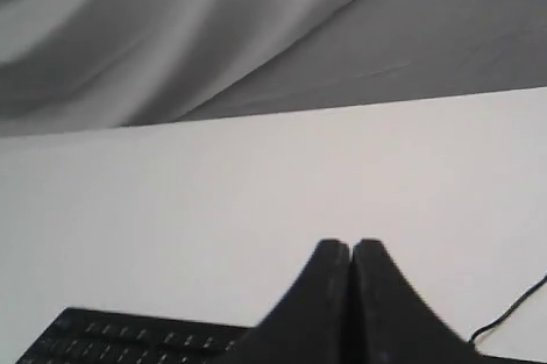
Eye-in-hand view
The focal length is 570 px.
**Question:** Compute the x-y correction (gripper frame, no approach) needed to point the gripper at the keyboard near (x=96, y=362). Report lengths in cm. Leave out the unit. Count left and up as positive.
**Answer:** +17.9, -22.1

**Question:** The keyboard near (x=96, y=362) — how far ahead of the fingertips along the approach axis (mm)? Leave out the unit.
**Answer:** 245

